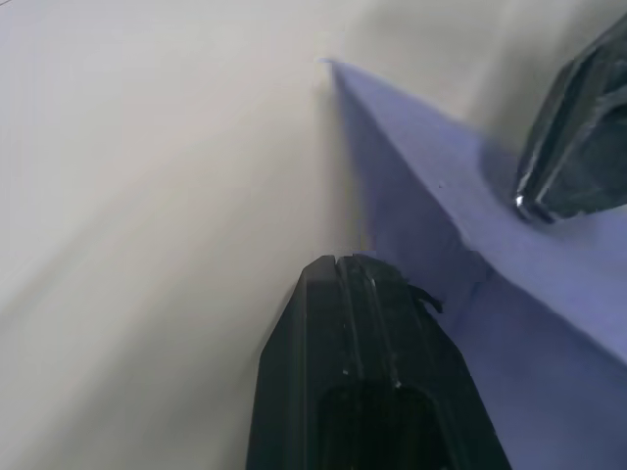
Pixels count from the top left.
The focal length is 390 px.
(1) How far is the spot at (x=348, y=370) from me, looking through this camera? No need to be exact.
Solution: about 6 centimetres
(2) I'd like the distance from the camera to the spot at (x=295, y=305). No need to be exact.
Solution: about 7 centimetres
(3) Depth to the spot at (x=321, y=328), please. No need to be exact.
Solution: about 6 centimetres
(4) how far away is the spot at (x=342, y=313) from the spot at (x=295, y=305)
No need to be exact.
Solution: about 1 centimetre
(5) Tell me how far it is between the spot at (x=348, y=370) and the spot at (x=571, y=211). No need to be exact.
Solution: about 6 centimetres
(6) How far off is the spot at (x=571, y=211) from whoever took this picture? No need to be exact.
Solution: about 8 centimetres
